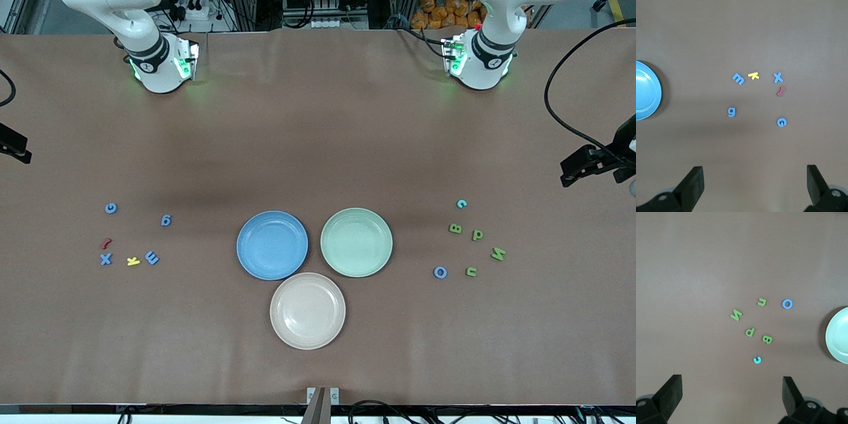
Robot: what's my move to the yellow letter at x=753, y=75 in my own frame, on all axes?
left by 0.030 m, up by 0.104 m and forward by 0.437 m
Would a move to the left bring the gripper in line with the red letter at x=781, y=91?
no
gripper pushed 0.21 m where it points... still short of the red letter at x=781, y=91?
yes
